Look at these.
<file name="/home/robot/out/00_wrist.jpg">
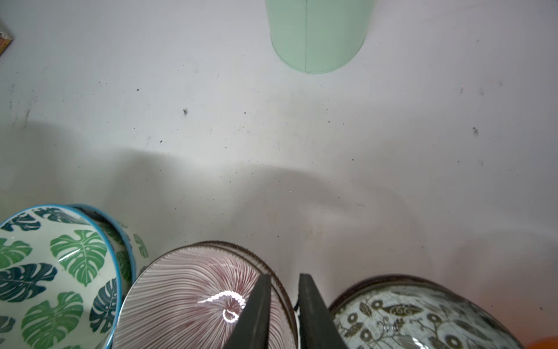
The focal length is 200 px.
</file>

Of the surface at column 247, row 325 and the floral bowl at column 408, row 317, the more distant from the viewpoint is the floral bowl at column 408, row 317.
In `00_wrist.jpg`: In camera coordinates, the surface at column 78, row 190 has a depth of 21.8 centimeters.
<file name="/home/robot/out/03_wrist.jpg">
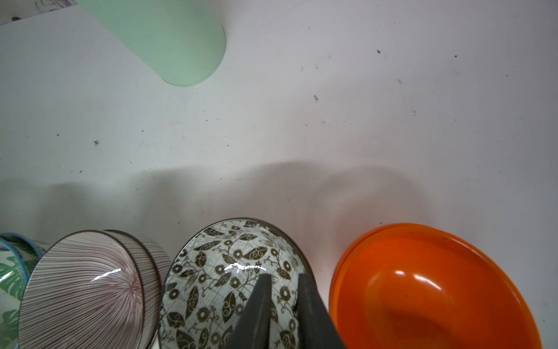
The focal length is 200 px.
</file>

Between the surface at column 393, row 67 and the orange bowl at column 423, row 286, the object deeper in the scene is the surface at column 393, row 67.
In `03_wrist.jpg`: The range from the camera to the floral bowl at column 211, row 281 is 17.7 centimeters.
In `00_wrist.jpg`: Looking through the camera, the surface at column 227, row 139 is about 20.9 centimeters away.
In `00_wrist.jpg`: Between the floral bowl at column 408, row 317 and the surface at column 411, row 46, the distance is 23.4 centimeters.
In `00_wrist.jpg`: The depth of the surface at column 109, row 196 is 21.3 centimeters.
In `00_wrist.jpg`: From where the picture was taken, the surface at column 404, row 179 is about 18.4 centimeters away.
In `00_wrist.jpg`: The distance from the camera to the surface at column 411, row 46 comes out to 20.4 centimeters.
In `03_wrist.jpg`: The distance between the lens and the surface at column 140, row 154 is 24.8 centimeters.
